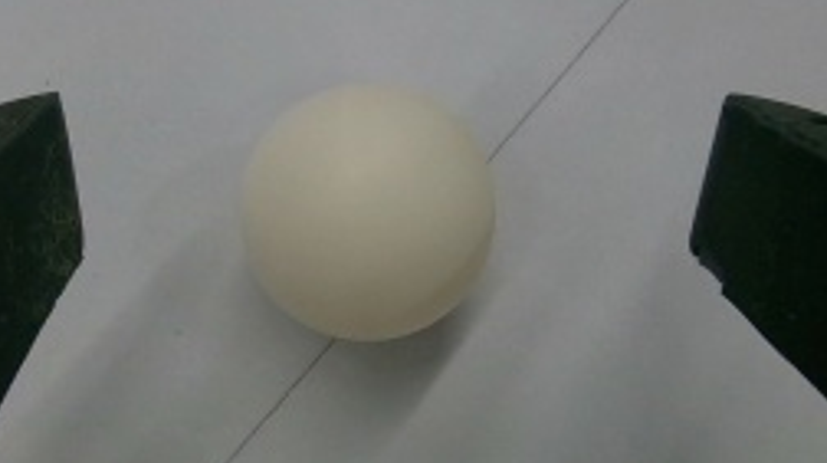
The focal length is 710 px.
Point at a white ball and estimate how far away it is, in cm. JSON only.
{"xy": [369, 175], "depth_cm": 9.8}
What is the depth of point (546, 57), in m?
0.15
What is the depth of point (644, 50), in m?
0.15
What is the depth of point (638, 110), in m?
0.15
